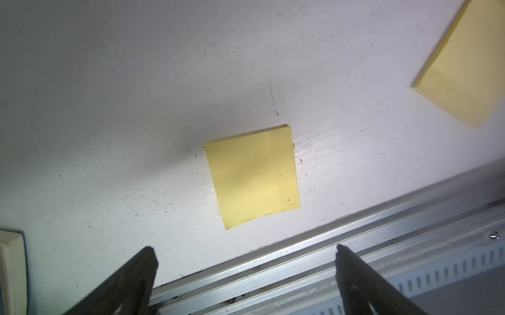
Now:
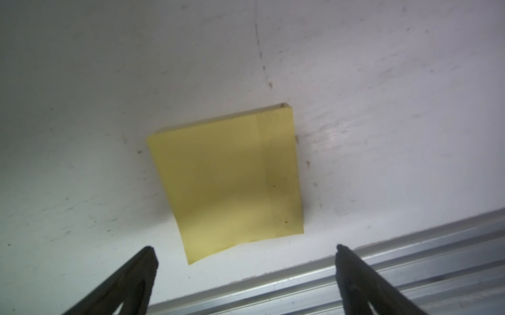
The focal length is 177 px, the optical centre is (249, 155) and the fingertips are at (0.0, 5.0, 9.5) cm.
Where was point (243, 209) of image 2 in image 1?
[260, 192]
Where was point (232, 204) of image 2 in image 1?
[253, 188]
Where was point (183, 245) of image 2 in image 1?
[221, 219]
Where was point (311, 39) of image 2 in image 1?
[300, 90]
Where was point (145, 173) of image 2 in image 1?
[197, 169]
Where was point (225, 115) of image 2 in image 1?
[251, 132]
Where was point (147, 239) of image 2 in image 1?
[193, 217]
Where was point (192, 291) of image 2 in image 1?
[221, 261]
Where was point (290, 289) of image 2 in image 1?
[292, 254]
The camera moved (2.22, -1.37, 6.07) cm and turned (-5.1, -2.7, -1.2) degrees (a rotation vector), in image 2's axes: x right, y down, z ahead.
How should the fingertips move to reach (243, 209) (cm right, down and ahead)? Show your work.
In image 1: (260, 192)
Lens distortion: small
With the camera's turn undone = (260, 192) rotated by (5.1, 2.7, 1.2) degrees = (268, 176)
Parallax in y = 176 − 209 = -33 px
Pixels from centre = 176 − 155 = 21 px
Depth = (focal length × move down − pixels from centre × move ahead) ÷ parallax = (177 × (-1.37) − 21 × 6.07) ÷ (-33) = (-242.49 − 127.47) ÷ (-33) = -369.96 ÷ (-33) = 11.2 cm
Right of the camera ≈ -0.4 cm
Down from the camera ≈ 3.2 cm
Offset = (right, down, depth) − fingertips = (-0.4, 3.2, 11.2) − (0.0, 5.0, 9.5) = (-0.4, -1.8, 1.7) cm
Would closing now pinch that exact spot? no
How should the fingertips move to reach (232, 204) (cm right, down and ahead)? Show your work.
In image 1: (253, 188)
Lens distortion: small
With the camera's turn undone = (253, 188) rotated by (5.1, 2.7, 1.2) degrees = (261, 172)
Parallax in y = 172 − 204 = -32 px
Pixels from centre = 172 − 155 = 17 px
Depth = (focal length × move down − pixels from centre × move ahead) ÷ parallax = (177 × (-1.37) − 17 × 6.07) ÷ (-32) = (-242.49 − 103.19) ÷ (-32) = -345.68 ÷ (-32) = 10.8 cm
Right of the camera ≈ -1.1 cm
Down from the camera ≈ 2.8 cm
Offset = (right, down, depth) − fingertips = (-1.1, 2.8, 10.8) − (0.0, 5.0, 9.5) = (-1.1, -2.2, 1.3) cm
Would closing now pinch that exact spot? no
